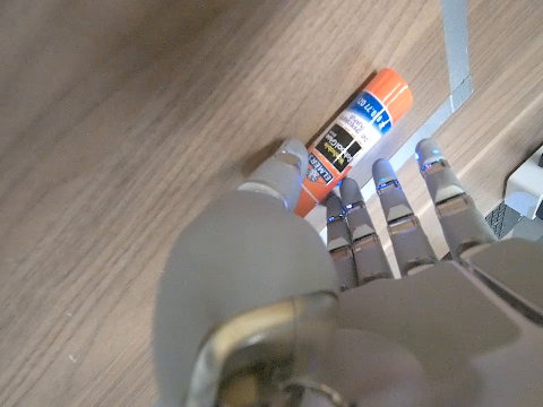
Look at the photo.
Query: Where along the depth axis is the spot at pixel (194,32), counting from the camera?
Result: Looks like 4.4 inches.
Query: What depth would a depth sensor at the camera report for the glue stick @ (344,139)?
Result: 5.6 inches or so.
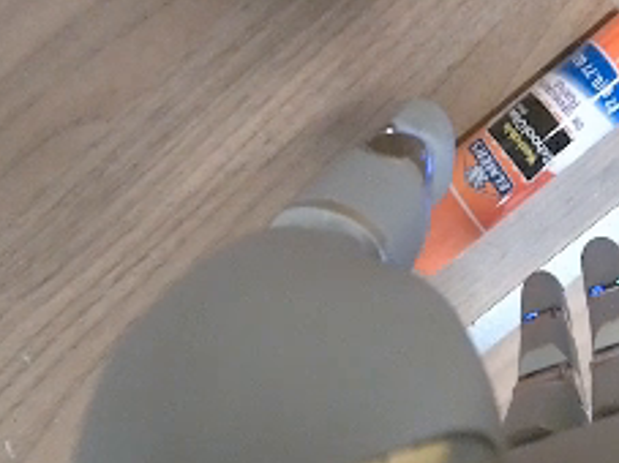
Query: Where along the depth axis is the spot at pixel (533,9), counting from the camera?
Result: Looks like 7.2 inches.
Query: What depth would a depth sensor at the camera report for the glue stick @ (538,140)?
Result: 7.1 inches or so.
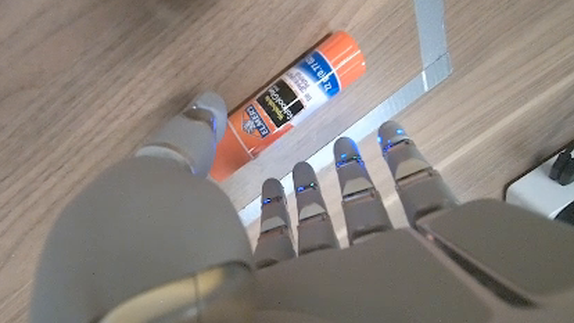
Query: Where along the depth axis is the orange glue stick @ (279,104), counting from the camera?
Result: Looks like 6.9 inches.
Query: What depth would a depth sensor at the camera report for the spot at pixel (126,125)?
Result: 6.4 inches or so.
